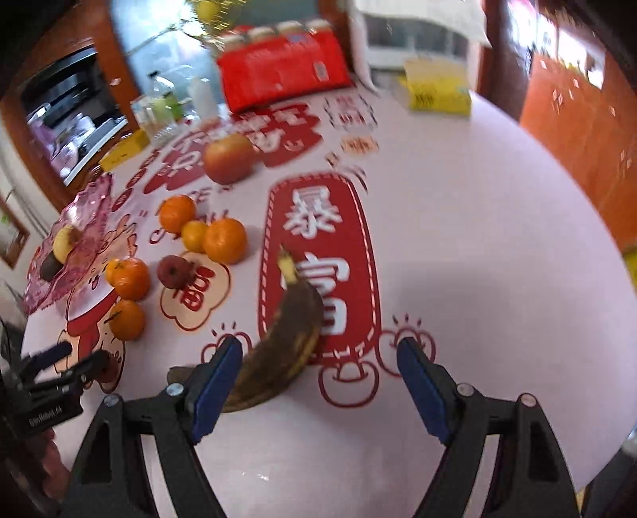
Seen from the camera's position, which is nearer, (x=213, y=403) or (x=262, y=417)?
(x=213, y=403)

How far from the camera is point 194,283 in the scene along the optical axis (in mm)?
206

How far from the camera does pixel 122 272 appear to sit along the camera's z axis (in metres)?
0.18

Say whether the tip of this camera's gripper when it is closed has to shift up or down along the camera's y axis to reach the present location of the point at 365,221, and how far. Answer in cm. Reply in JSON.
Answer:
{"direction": "up", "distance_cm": 8.5}

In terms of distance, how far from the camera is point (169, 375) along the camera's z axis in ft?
0.47

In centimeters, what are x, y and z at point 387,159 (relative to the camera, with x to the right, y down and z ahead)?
(8.4, -14.2, 27.0)

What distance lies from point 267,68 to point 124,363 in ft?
1.84

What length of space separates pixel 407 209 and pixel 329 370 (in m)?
0.17

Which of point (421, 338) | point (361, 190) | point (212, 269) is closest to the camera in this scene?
point (421, 338)

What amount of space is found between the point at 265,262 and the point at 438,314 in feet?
0.48

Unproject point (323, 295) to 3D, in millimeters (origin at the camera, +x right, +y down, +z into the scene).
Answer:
(3, 16, 185)

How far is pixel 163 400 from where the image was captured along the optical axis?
6.4 cm

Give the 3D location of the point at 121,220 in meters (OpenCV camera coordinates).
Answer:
(-0.326, -0.088, 0.295)

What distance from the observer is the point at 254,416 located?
0.14 m

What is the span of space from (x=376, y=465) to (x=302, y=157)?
1.083ft

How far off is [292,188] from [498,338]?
24.8 cm

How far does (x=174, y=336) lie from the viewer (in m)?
0.18

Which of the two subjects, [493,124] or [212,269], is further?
[493,124]

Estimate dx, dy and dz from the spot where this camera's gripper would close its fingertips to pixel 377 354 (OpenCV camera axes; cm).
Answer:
(3.8, 1.8, 2.7)

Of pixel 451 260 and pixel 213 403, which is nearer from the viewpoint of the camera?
pixel 213 403

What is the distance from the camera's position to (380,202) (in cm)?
23.1

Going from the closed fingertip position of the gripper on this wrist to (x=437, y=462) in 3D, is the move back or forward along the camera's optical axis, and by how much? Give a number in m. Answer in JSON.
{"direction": "back", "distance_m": 0.020}

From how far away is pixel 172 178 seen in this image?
32.7 centimetres

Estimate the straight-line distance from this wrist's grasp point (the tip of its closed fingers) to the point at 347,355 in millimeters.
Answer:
39

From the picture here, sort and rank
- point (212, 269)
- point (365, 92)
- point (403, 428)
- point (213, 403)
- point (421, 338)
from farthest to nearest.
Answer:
point (365, 92)
point (212, 269)
point (421, 338)
point (403, 428)
point (213, 403)

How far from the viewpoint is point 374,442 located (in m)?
0.12

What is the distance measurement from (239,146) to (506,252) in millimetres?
307
